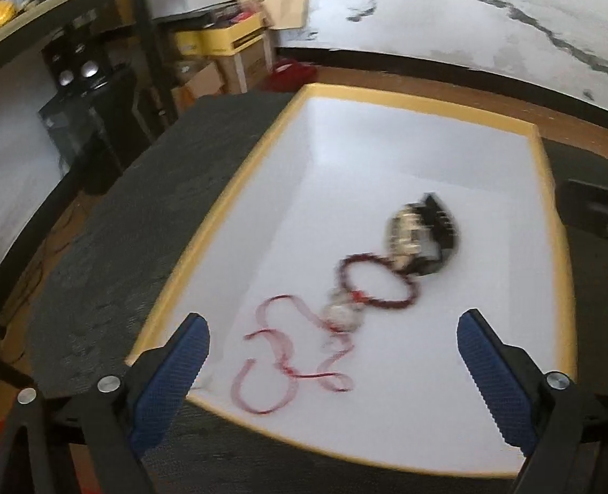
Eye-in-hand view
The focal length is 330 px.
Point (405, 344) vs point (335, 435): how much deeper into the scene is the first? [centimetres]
Approximately 3.6 cm
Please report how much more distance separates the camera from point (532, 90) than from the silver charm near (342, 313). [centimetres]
Approximately 90.3 cm
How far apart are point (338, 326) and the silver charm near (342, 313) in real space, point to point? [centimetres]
Approximately 1.2 cm
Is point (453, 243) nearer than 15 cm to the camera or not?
No
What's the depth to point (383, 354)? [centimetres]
Approximately 25.3 cm
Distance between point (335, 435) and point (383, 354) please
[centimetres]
Approximately 7.7 cm
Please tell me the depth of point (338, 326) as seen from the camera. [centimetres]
Approximately 26.7 cm
